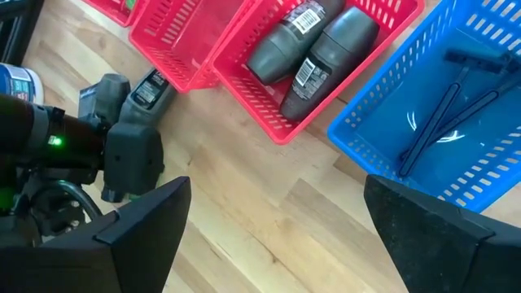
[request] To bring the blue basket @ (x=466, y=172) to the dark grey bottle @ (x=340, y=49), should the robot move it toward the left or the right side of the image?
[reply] left
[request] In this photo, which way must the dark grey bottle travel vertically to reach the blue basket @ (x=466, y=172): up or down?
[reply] down
